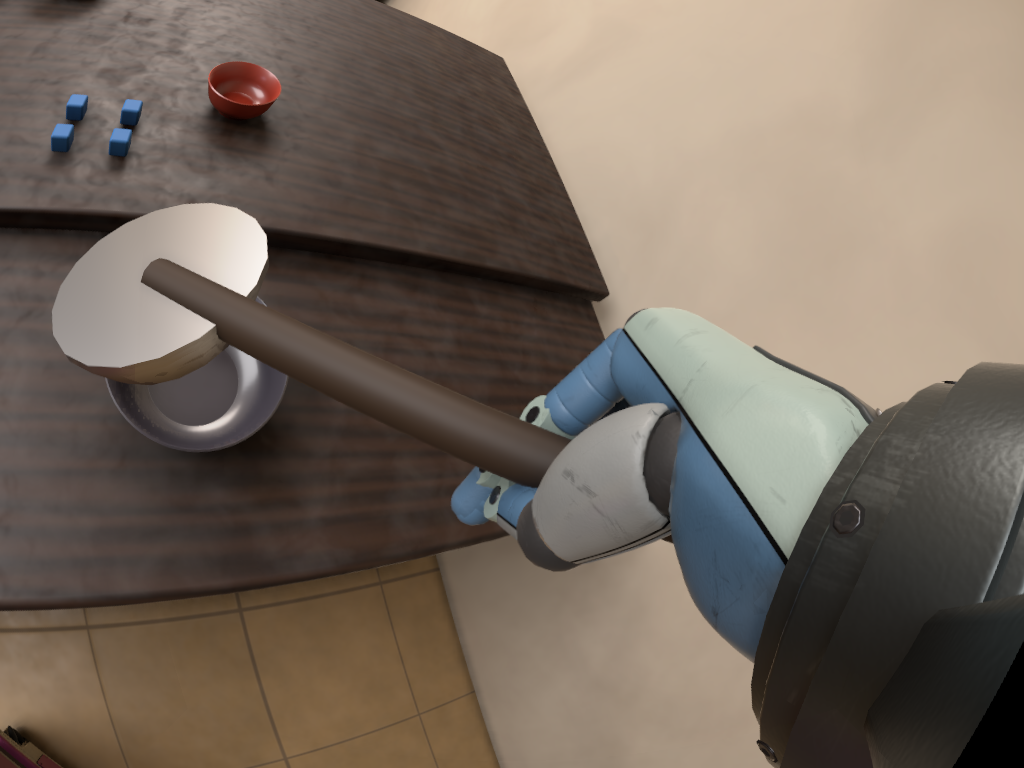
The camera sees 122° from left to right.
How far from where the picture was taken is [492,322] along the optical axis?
62.6cm

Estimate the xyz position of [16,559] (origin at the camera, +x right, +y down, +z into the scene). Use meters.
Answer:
(-0.362, 0.128, 0.198)

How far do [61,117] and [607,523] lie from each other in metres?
0.615

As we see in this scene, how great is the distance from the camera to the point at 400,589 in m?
1.246

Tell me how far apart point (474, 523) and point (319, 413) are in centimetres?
32.9

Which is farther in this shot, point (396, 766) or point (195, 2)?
point (396, 766)

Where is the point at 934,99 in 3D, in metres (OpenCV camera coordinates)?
(0.632, -0.426, 0.426)

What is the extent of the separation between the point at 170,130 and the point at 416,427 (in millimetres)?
520

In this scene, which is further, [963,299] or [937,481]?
[963,299]

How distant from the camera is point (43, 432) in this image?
24.6 centimetres

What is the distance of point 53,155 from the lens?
277 millimetres

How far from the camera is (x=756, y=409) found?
62mm

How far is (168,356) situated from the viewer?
118 mm

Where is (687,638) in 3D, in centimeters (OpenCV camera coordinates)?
(32.4, 46.9, 76.0)

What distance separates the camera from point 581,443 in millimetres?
87

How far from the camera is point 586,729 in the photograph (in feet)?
3.018

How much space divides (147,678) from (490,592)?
0.906 meters

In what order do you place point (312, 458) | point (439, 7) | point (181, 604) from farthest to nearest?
point (439, 7) → point (181, 604) → point (312, 458)

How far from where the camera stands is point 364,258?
524 millimetres

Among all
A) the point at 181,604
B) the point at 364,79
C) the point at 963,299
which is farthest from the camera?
the point at 181,604

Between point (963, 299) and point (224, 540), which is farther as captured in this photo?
point (963, 299)

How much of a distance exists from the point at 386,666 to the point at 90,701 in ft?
2.601

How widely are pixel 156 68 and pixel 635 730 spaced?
140.4 cm
